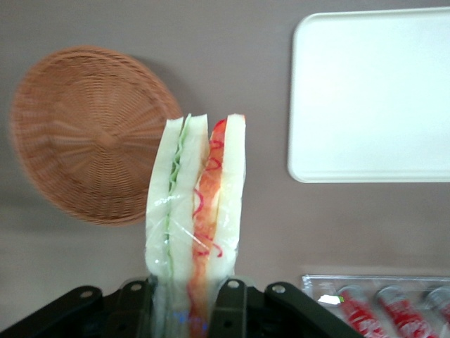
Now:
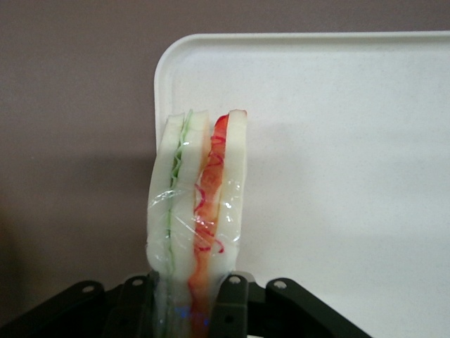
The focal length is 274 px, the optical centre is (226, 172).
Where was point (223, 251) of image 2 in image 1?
moved
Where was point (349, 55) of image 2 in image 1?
[391, 21]
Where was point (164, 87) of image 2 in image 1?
[298, 40]
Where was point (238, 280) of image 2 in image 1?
on the gripper
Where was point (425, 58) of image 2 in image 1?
[429, 20]
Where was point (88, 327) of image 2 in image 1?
on the gripper
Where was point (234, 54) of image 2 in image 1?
[334, 22]
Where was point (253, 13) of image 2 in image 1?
out of view
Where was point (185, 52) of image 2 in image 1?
[310, 21]
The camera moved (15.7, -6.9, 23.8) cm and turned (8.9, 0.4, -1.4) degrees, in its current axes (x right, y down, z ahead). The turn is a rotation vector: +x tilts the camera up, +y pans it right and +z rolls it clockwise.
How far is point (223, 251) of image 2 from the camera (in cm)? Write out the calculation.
Match in image 1: it moved, so can't triangulate
Estimated depth ≈ 13.0 cm
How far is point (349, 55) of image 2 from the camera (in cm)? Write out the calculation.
Match in image 1: (391, 21)
Lens distortion: small
With the camera's turn undone = (391, 21) rotated by (-8.9, -0.4, 1.4) degrees = (380, 77)
Disparity in x = 380 - 349 = 31 px
Pixels from centre = 380 - 226 = 154 px
Depth = (focal length * move right - pixels from centre * move ahead) / disparity = (274 * 15.7 - 154 * 23.8) / 31 = (4301.8 - 3665.2) / 31 = 636.6 / 31 = 20.5 cm
